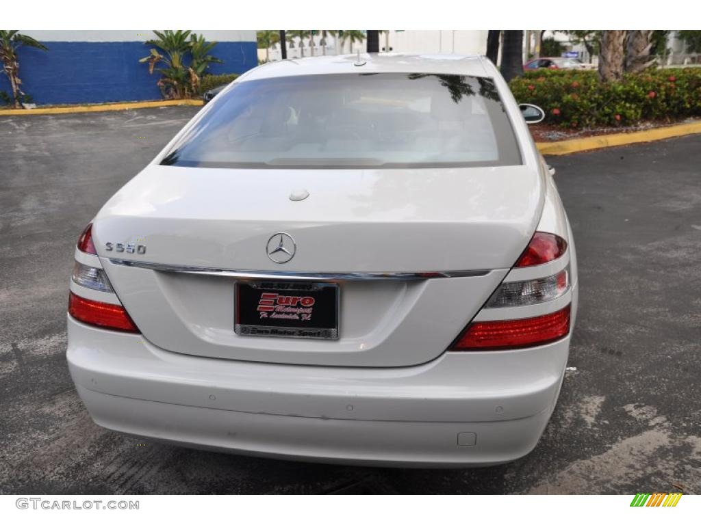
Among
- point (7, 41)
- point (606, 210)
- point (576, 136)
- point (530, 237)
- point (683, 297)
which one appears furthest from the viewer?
point (7, 41)

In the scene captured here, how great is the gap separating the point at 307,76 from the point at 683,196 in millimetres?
5610

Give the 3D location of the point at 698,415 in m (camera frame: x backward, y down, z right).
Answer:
(-3.06, 0.70, 1.60)

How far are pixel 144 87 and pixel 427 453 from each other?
848 inches

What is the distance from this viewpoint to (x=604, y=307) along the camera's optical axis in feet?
14.3

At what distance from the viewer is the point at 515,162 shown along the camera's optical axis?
251 centimetres

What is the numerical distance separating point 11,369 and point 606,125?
1013 cm

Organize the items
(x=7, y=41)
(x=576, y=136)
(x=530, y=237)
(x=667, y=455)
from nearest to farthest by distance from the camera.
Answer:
(x=530, y=237) < (x=667, y=455) < (x=576, y=136) < (x=7, y=41)

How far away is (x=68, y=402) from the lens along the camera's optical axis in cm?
331

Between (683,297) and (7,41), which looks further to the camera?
(7,41)

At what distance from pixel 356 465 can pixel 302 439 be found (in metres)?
0.20

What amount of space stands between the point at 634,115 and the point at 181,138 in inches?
393

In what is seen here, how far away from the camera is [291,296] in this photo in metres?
2.06

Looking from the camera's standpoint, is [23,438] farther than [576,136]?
No

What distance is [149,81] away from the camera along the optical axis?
21547 millimetres

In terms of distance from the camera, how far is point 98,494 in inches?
103

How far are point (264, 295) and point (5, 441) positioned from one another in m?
1.71

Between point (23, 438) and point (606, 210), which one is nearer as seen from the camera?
point (23, 438)

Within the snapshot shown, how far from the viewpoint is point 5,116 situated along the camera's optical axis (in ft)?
59.1

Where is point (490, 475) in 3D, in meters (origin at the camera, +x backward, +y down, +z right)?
(-2.66, 0.85, 0.56)

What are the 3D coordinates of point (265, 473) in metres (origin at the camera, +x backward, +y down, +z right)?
(-2.70, 0.86, -0.35)

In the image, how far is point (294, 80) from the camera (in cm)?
327

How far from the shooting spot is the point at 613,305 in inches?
173
